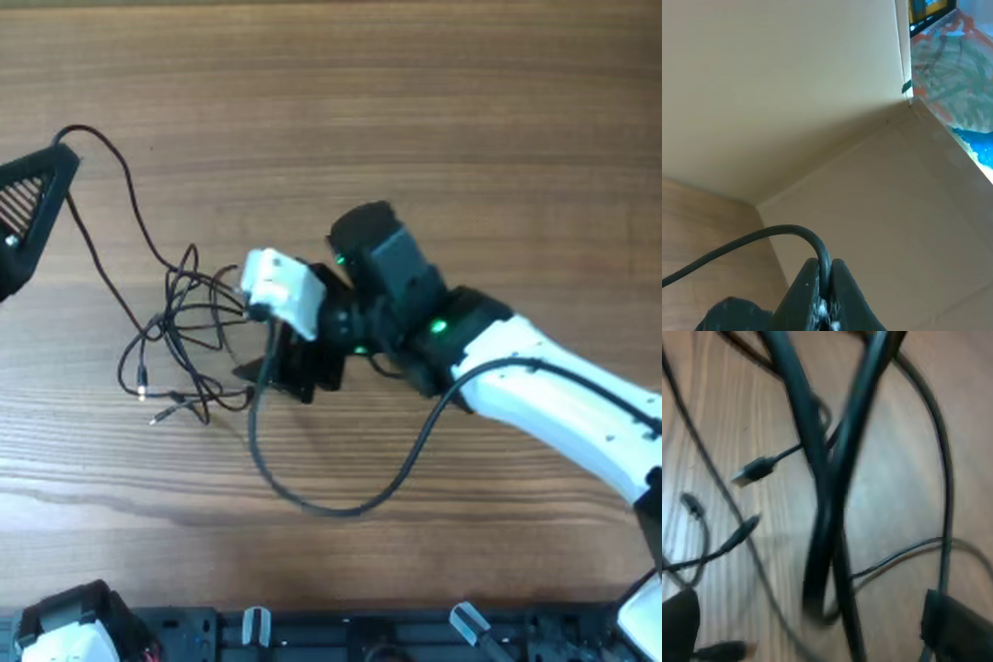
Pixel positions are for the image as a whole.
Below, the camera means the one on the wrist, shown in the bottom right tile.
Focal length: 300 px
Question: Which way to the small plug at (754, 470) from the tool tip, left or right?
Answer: left

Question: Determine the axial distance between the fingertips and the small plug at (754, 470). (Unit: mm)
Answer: 198 millimetres

